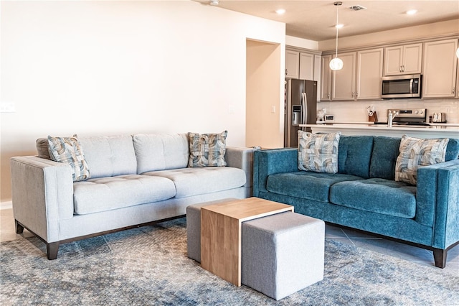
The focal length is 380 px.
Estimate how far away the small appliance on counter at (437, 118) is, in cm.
668.8
